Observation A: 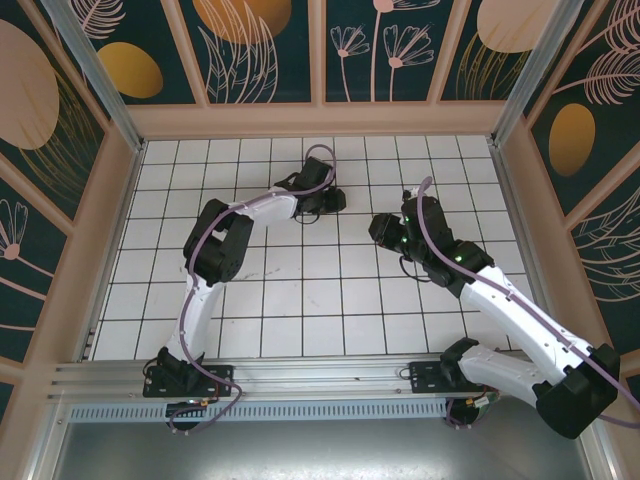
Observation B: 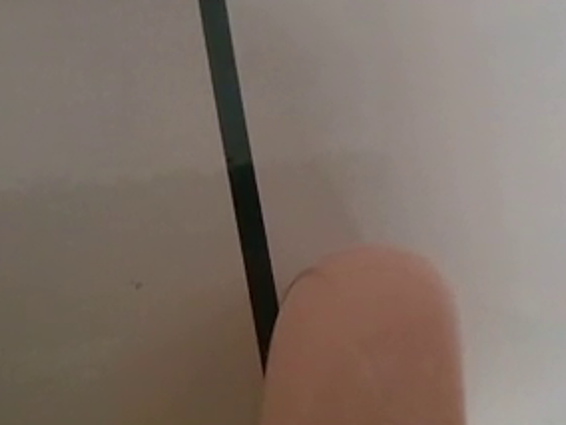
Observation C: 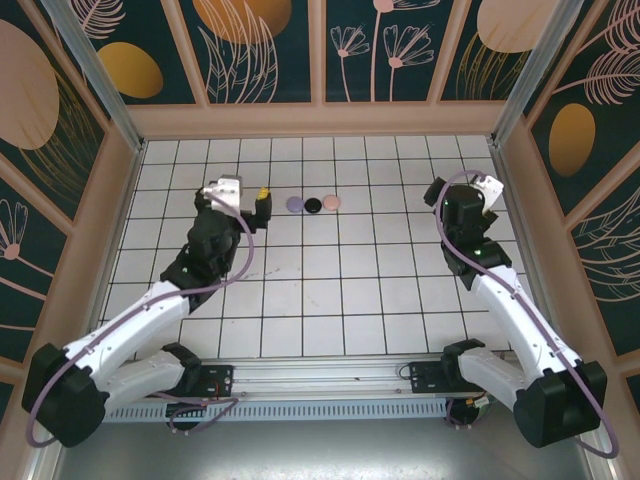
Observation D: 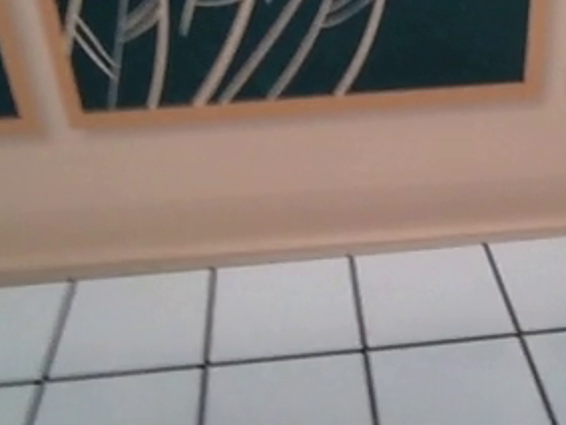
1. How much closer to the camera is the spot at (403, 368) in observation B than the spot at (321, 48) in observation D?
458 millimeters.
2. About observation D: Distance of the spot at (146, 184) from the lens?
588 millimeters.
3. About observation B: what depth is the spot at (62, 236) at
103 millimeters.
